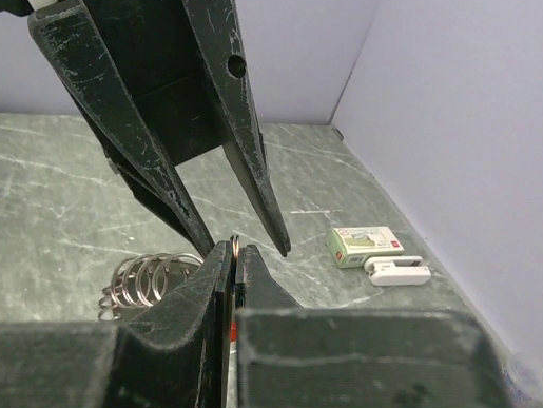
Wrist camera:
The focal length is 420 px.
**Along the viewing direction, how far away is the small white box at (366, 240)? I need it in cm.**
Approx. 65.8 cm.

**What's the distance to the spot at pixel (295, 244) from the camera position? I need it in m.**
Approx. 0.662 m.

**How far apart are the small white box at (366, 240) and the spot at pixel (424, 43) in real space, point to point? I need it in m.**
Approx. 0.384 m.

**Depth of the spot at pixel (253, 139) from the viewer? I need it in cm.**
Approx. 18.2 cm.

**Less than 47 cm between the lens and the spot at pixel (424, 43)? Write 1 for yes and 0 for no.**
0

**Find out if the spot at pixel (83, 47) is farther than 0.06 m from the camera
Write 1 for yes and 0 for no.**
1

